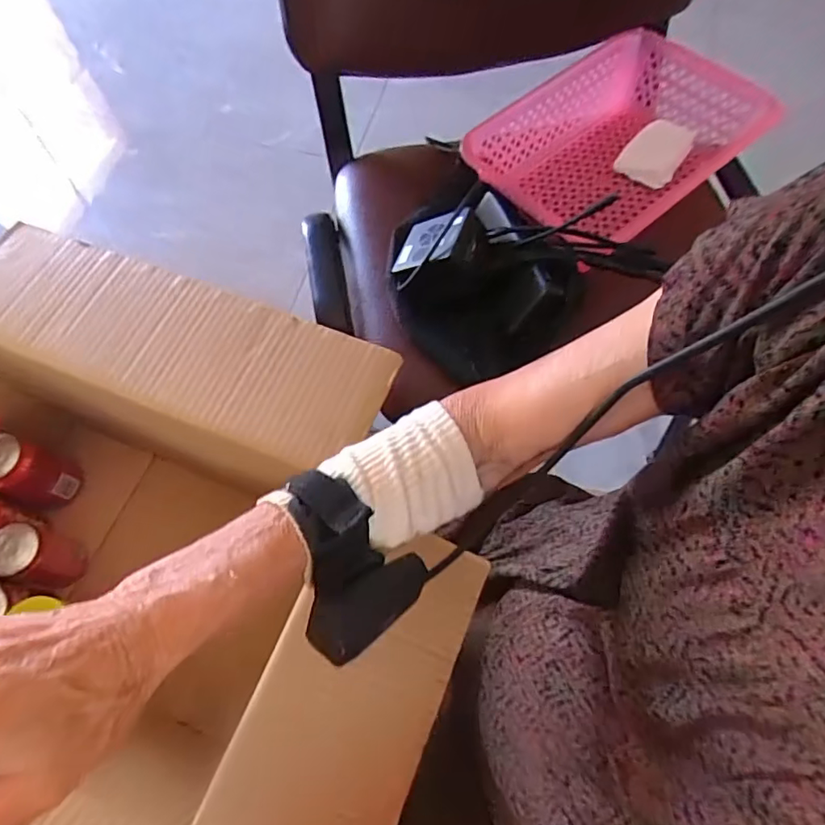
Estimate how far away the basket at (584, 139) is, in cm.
65.0
